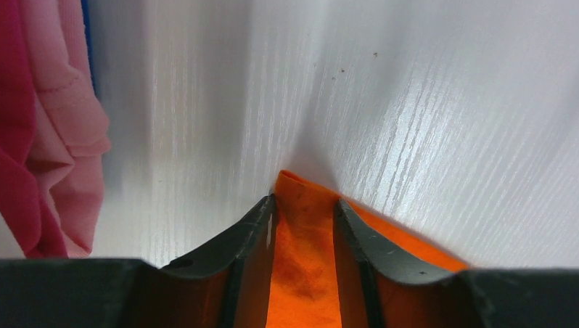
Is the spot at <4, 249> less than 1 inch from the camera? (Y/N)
N

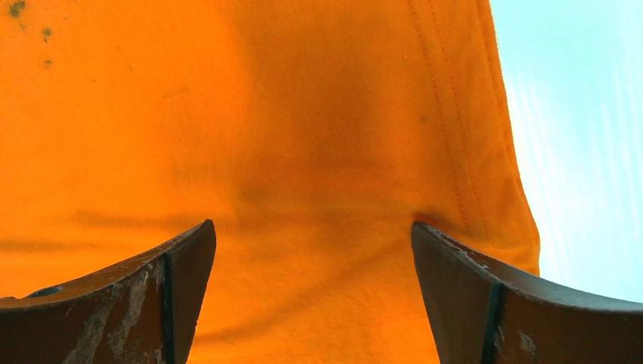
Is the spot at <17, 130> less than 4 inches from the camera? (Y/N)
N

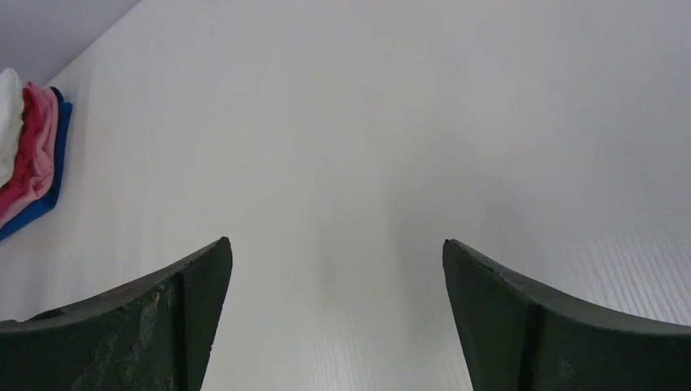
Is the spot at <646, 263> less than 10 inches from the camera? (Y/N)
Y

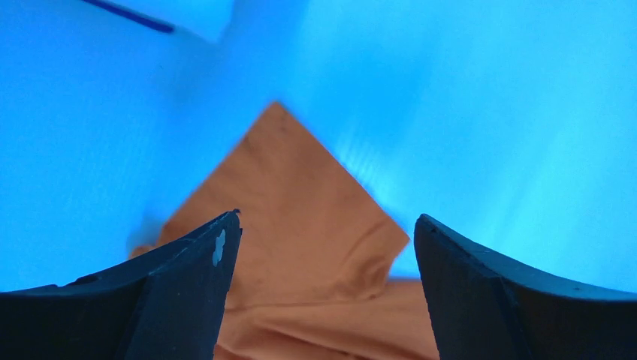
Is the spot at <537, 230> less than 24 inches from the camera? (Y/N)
Y

